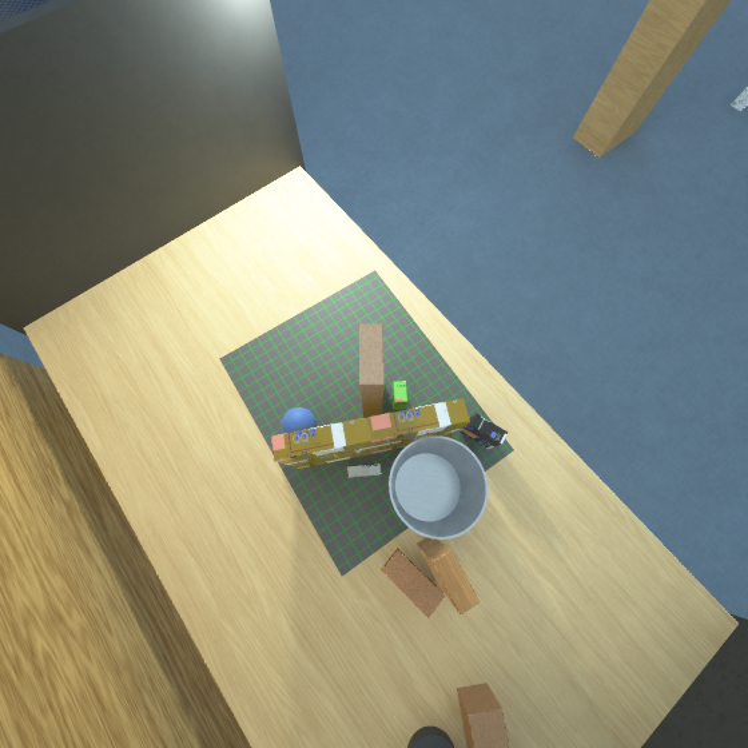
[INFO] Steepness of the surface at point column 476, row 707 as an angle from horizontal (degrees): 89°
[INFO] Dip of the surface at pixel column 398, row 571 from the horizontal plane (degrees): 0°
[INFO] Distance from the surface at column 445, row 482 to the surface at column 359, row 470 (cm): 14.1 cm
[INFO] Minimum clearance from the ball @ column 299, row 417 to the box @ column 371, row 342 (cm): 7.9 cm
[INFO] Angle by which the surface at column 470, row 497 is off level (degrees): 83°
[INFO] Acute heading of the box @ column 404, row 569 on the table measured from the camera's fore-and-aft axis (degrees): 48°
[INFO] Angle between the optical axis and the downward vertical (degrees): 18°
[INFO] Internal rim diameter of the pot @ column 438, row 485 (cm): 12.8 cm
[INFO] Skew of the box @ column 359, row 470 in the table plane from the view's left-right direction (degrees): 5°
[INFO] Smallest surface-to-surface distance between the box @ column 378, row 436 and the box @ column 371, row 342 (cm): 2.8 cm
